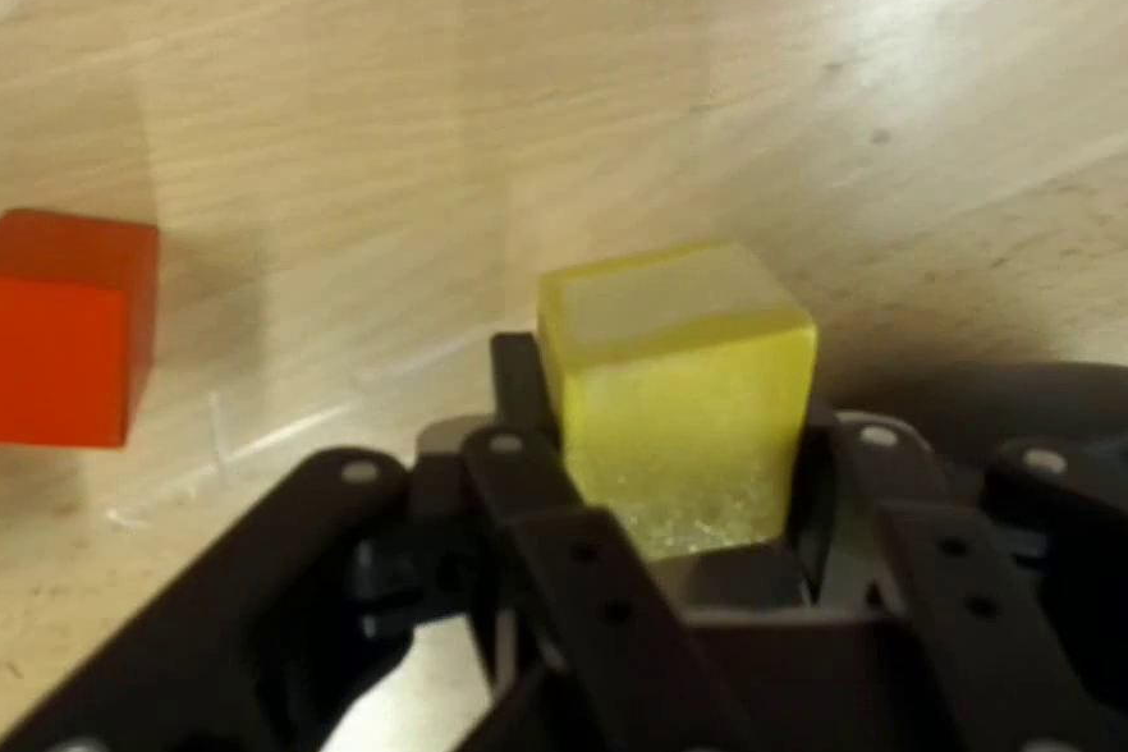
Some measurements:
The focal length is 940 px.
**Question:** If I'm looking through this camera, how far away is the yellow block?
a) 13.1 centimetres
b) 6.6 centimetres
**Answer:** a) 13.1 centimetres

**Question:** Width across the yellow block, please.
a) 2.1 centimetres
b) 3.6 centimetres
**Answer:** b) 3.6 centimetres

